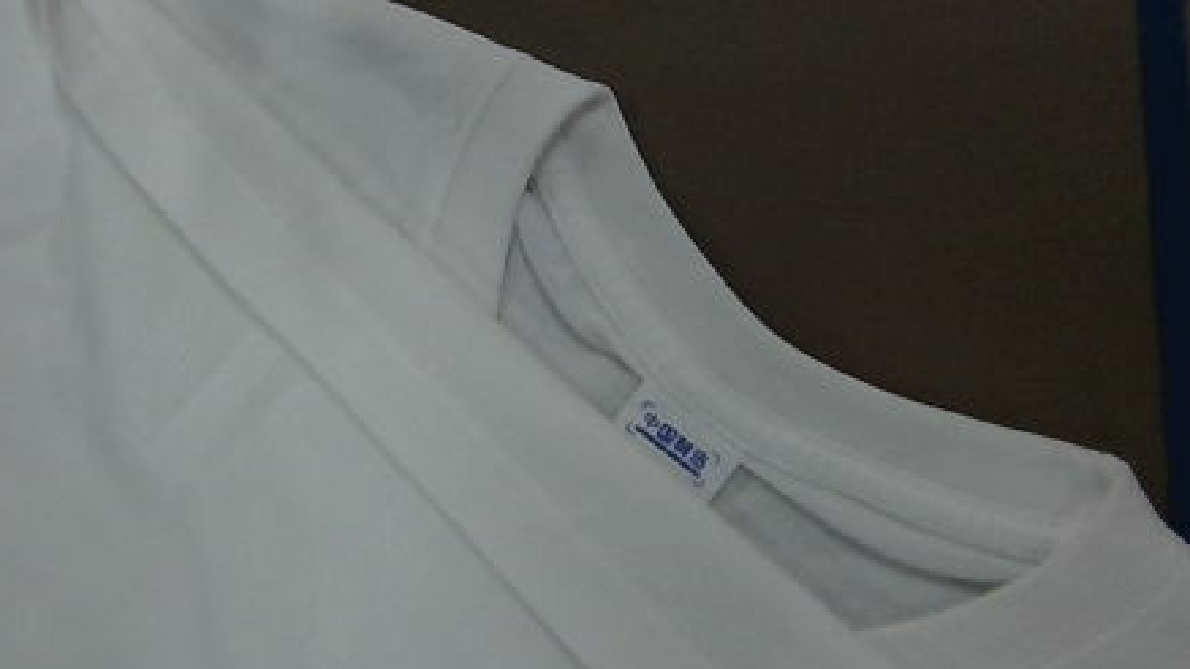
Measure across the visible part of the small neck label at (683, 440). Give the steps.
Real size ≈ 2.9 cm
Opposite edges: (631, 400), (728, 475)
Size in pixels = √((728 − 631)² + (475 − 400)²) = 123 px
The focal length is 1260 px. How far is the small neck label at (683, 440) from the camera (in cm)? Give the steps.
Distance = focal length × real size / size in pixels = 1260 × 2.9 / 123 = 29.7 cm
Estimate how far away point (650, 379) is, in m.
0.312
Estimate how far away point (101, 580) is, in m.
0.351
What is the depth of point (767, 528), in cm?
30.4
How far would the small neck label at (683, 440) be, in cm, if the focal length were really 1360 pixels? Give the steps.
Distance = focal length × real size / size in pixels = 1360 × 2.9 / 123 = 32.1 cm
